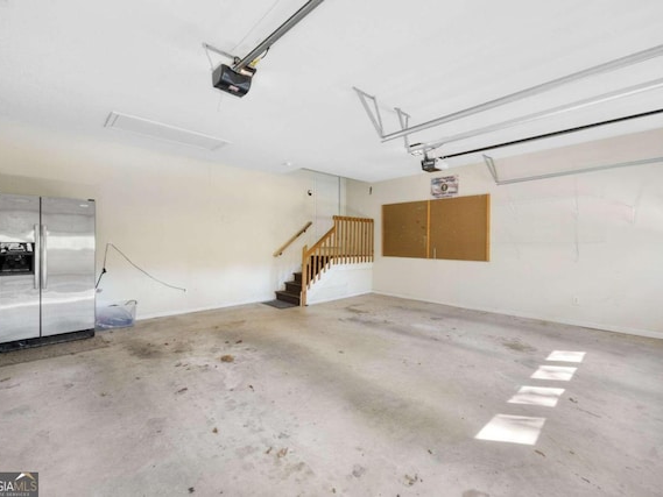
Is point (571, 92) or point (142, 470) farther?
point (571, 92)

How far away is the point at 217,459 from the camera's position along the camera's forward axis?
1.90 metres

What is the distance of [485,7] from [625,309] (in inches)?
196

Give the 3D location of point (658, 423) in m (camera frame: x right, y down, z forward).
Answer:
(2.54, 1.35, 2.27)

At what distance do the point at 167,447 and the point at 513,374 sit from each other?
3.22 meters

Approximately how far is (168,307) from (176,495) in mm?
4515

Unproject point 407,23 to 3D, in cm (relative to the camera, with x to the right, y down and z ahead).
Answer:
(56, -165, 218)

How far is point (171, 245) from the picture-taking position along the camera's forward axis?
5.59 m

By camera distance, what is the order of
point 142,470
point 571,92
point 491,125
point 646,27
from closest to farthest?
point 142,470
point 646,27
point 571,92
point 491,125

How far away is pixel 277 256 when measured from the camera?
718 cm

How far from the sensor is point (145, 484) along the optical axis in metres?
1.69

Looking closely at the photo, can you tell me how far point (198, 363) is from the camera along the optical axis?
133 inches

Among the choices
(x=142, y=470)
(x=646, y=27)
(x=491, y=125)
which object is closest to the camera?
(x=142, y=470)

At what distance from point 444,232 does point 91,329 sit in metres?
6.53

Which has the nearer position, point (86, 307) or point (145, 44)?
point (145, 44)

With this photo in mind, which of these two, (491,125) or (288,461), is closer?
(288,461)

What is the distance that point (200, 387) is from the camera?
284 cm

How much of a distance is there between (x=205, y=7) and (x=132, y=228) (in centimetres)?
419

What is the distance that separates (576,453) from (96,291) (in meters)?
6.04

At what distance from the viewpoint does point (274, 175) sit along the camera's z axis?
705 centimetres

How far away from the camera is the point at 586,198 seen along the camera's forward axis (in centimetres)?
481

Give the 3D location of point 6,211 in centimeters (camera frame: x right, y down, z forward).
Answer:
(-391, -45, 367)

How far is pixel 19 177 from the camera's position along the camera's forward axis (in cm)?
426
